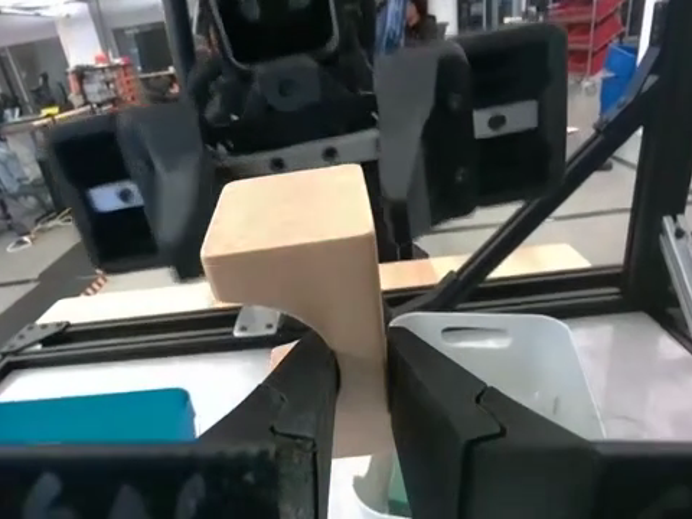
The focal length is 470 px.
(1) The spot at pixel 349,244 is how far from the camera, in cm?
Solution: 8.4 cm
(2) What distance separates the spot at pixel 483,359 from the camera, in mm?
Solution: 404 mm
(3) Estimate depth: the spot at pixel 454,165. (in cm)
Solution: 15.9 cm
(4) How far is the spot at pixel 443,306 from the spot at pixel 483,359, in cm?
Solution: 10.8 cm
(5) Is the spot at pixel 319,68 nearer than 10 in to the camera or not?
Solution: Yes
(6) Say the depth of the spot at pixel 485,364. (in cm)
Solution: 40.4 cm
